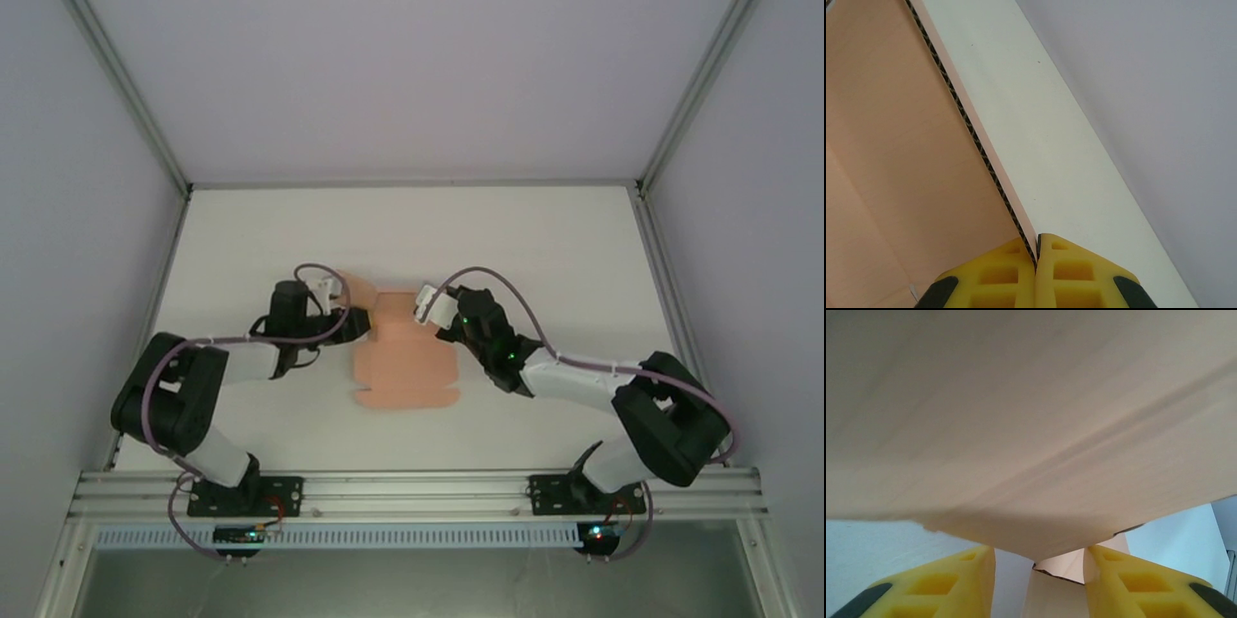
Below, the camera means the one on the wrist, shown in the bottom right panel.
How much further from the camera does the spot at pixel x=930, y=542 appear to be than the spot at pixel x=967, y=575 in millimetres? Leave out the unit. 57
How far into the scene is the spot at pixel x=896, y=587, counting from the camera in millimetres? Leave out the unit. 63
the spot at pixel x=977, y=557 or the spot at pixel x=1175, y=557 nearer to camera spot at pixel x=977, y=557
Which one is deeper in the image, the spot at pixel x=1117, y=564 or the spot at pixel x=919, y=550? spot at pixel x=919, y=550
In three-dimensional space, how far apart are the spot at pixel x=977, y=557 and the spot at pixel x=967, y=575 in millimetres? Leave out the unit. 11
